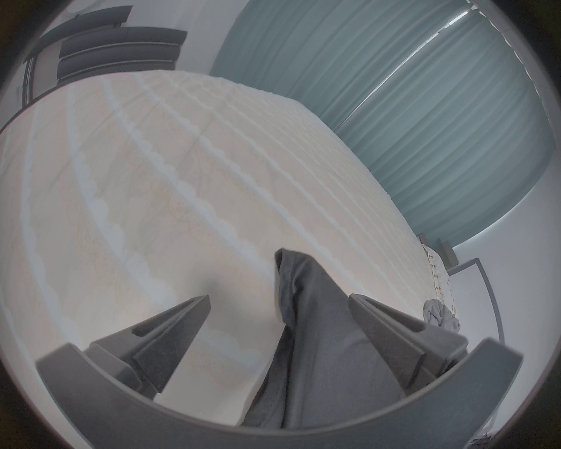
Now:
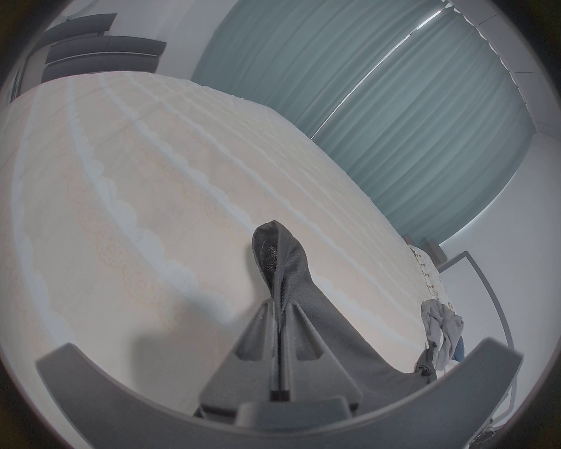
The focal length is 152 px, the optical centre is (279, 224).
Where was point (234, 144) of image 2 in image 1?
[281, 157]
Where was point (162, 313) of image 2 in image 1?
[263, 293]
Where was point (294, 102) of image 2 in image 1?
[320, 94]
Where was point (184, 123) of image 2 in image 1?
[239, 137]
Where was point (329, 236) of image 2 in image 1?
[353, 238]
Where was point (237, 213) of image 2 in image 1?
[294, 223]
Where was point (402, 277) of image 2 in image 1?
[410, 275]
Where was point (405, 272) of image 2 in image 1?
[414, 272]
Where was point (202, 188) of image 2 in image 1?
[270, 204]
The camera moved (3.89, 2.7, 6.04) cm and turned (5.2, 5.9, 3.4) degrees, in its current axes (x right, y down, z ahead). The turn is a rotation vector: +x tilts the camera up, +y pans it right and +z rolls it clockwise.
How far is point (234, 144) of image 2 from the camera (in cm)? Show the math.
Match in image 1: (281, 157)
Lens distortion: too large to triangulate
Depth by eye ≈ 21.7 cm
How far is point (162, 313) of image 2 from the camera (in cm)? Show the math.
Match in image 1: (263, 293)
Lens distortion: too large to triangulate
Depth by eye ≈ 6.1 cm
